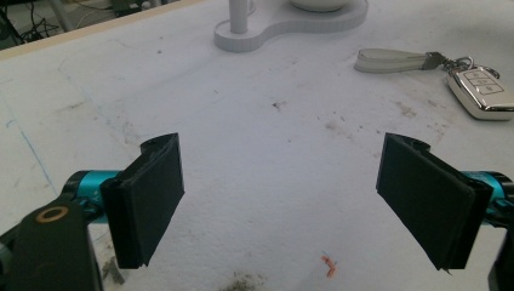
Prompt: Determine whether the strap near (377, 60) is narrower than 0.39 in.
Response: no

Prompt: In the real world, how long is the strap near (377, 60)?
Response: 2.9 in

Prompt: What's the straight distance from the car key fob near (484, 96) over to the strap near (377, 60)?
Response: 3.8 in

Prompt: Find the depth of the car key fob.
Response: 8.9 in

